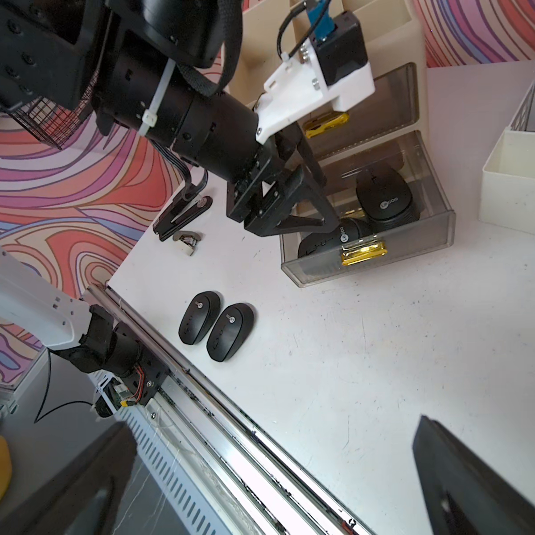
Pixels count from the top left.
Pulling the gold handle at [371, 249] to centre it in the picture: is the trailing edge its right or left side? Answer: Right.
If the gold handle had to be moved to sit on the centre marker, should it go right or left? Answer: Left.
